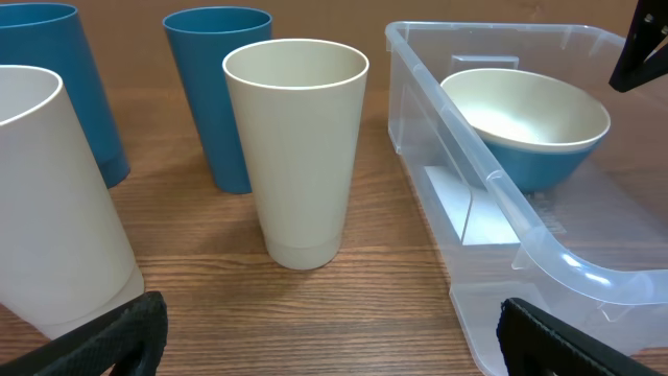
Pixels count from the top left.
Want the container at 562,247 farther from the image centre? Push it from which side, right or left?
Left
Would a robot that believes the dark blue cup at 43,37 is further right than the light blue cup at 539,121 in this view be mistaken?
Yes
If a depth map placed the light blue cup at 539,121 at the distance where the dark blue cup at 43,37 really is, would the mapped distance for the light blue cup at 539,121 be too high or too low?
Too low
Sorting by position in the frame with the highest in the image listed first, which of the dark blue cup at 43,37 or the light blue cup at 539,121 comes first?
The dark blue cup
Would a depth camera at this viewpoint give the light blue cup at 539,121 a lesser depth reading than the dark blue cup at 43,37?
No
